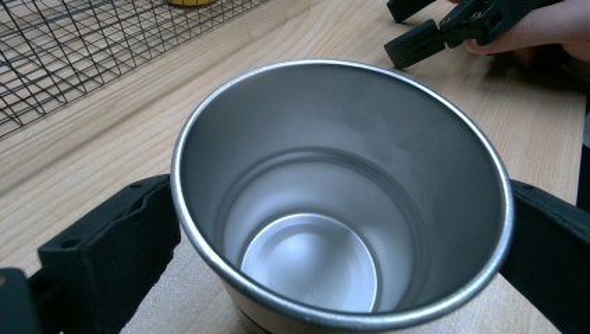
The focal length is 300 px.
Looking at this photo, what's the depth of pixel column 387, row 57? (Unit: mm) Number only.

258

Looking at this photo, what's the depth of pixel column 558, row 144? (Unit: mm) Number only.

204

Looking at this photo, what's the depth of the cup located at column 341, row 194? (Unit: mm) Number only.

115

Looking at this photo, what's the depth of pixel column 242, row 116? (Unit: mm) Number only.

88

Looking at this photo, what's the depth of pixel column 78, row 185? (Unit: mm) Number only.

158

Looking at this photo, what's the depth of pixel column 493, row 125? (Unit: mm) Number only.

211

